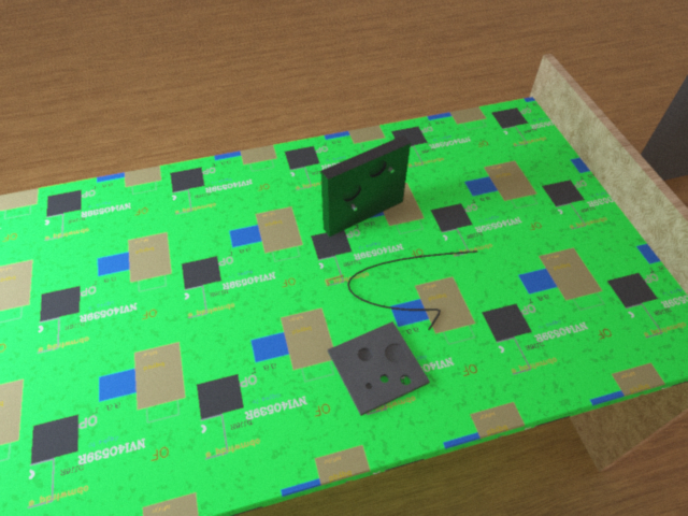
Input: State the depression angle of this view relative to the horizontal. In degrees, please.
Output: 53
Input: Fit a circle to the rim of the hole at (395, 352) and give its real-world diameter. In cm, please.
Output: 4
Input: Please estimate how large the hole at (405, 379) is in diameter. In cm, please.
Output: 2
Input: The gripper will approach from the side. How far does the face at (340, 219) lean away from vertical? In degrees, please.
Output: 0
